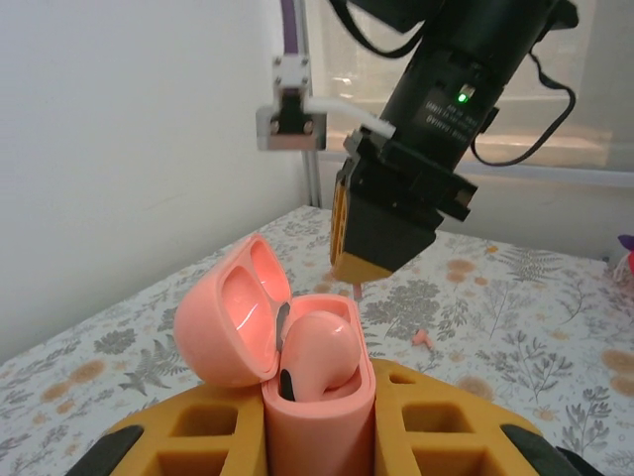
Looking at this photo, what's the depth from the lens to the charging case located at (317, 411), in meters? 0.067 meters.
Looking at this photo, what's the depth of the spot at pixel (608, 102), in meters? 0.651 meters.
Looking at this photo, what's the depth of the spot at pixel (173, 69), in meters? 0.703 meters.
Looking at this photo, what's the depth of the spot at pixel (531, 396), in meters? 0.414 meters.
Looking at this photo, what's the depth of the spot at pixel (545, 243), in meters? 0.784 meters.
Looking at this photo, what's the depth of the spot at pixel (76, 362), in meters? 0.532 meters.
